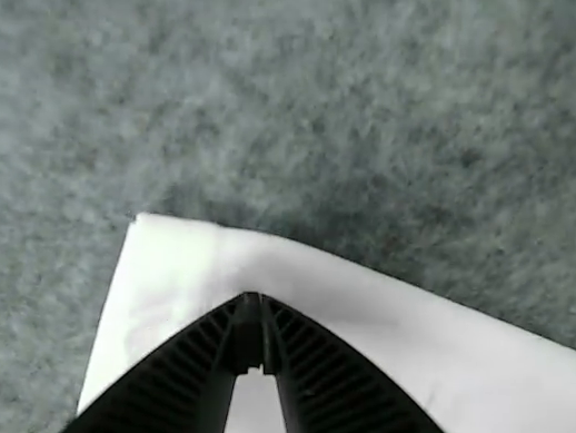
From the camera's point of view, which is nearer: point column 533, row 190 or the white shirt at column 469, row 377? point column 533, row 190
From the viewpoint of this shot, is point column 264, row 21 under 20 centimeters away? yes
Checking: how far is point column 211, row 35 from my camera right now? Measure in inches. 3.9 inches
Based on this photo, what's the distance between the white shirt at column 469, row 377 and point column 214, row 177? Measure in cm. 8.7 centimeters
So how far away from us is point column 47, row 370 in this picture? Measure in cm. 14.2 centimeters
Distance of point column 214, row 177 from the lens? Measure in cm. 11.3 centimeters
